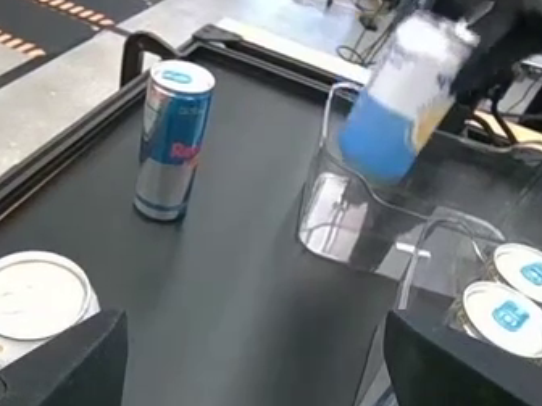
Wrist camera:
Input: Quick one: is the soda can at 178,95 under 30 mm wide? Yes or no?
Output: No.
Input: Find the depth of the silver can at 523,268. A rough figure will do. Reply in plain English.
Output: Depth: 317 mm.
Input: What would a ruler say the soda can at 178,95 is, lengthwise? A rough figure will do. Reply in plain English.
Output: It's 141 mm long.
